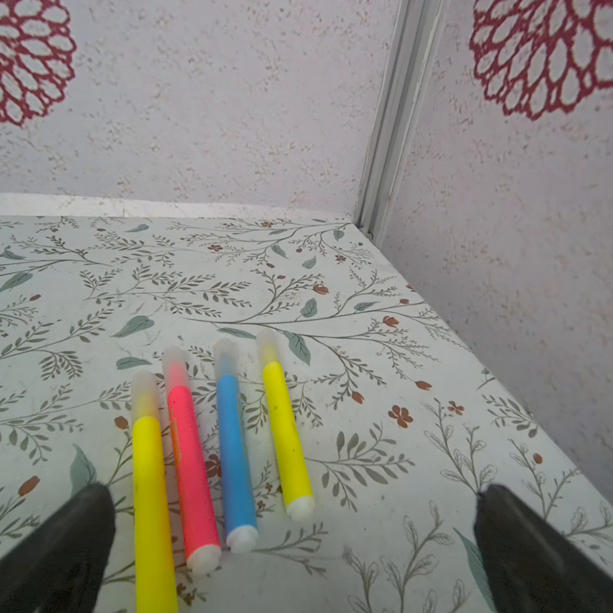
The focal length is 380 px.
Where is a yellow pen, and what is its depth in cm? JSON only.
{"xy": [299, 498], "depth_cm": 19.2}
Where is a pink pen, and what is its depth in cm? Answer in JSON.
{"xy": [197, 512], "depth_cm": 18.1}
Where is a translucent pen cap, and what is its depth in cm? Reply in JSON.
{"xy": [174, 359], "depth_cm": 26.0}
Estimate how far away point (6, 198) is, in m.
0.441
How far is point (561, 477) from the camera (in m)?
0.239
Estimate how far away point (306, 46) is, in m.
0.452
